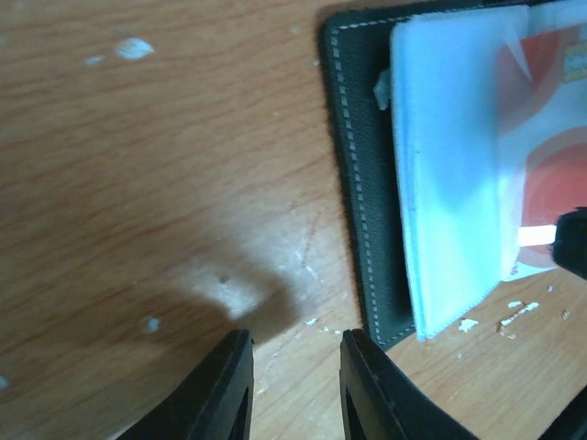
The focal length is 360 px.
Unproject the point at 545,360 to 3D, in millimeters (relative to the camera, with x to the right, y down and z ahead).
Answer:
(144, 79, 200)

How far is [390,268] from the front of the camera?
11.5 cm

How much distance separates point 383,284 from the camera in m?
0.115

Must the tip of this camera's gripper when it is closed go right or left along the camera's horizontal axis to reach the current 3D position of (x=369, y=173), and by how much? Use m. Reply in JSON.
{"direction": "right", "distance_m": 0.021}

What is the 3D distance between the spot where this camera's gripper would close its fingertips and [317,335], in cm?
1.8

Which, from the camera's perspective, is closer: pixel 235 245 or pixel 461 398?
pixel 235 245

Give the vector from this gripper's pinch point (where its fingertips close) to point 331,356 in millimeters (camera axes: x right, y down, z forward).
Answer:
(12, 9, 21)

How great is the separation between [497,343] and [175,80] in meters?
0.177

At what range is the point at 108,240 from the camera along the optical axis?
0.249 feet

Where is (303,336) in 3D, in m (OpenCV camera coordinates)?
(0.004, 0.035, 0.108)

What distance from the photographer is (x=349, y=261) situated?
0.364 ft

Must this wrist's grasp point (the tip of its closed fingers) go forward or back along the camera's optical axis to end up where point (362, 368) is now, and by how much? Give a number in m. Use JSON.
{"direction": "back", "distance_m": 0.022}

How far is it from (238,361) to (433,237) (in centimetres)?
6.7

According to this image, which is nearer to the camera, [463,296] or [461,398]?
[463,296]

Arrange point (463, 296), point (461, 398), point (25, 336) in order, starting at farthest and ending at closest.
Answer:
point (461, 398), point (463, 296), point (25, 336)

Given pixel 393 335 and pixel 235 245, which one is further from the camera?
pixel 393 335

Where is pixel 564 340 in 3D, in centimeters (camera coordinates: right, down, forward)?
(16.0, 7.0, 20.8)

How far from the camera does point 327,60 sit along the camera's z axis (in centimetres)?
8.9

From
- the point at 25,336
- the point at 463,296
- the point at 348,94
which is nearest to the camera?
the point at 25,336

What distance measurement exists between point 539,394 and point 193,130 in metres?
0.242

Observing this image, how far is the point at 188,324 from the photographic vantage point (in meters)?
0.089

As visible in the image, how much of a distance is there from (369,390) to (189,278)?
1.87 inches

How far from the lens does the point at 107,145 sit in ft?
0.236

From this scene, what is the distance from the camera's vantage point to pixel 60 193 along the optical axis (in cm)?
7.0

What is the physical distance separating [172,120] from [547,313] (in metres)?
0.208

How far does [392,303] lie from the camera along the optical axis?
4.70 inches
